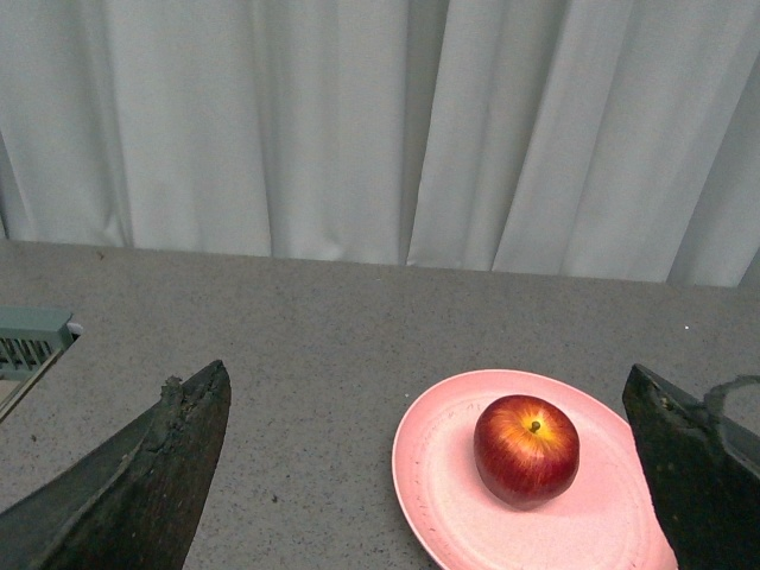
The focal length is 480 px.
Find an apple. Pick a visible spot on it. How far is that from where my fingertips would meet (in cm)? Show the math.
Where the fingertips would meet: pixel (427, 378), depth ≈ 10.2 cm
Apple: pixel (526, 438), depth ≈ 34.8 cm
Ahead = object depth - fingertip depth = 34.8 - 10.2 = 24.6 cm
Right of the fingertips ≈ 9.8 cm
Down from the fingertips ≈ 8.9 cm
Total distance = √(ahead² + right² + down²) = √(24.6² + 9.8² + 8.9²) = 27.9 cm
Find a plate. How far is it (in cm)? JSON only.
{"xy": [600, 525], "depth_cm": 36.4}
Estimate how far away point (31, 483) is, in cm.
37.7
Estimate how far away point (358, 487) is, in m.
0.39
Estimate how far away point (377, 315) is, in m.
0.59
